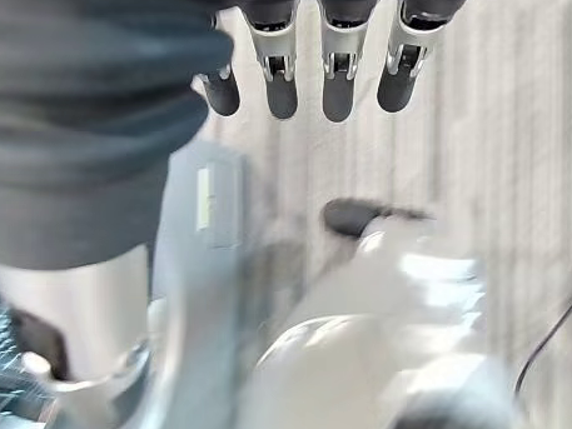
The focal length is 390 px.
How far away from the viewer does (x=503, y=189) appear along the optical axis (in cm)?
58.6

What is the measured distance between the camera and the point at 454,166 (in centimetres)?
60.6

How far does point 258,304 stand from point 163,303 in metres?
0.24

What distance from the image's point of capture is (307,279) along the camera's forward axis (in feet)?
2.23

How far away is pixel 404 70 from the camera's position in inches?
5.53

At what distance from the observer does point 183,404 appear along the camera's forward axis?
1.651 ft

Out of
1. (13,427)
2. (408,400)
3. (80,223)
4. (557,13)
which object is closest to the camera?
(80,223)

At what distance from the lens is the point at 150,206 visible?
0.06 m

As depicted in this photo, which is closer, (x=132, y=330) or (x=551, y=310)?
(x=132, y=330)

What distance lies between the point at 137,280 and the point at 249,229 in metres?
0.59

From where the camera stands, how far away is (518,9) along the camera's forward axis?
582 mm

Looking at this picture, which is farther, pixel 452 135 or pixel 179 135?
pixel 452 135

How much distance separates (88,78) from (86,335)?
0.124ft

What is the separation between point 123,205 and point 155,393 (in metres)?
0.48

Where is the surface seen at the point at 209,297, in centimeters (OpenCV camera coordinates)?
(-10.4, 11.3, 54.9)

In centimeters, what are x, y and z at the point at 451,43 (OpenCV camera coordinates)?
(26.0, -27.1, 61.0)

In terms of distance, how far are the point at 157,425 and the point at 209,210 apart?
267 mm

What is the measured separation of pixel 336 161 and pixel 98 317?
62.3 centimetres

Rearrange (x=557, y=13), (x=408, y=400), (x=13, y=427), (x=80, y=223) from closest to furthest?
1. (x=80, y=223)
2. (x=408, y=400)
3. (x=13, y=427)
4. (x=557, y=13)

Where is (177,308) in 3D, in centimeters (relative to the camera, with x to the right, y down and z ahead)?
(-13.2, 11.4, 49.0)

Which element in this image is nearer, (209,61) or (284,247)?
(209,61)

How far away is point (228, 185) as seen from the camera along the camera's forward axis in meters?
0.60

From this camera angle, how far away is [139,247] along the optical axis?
6.4cm
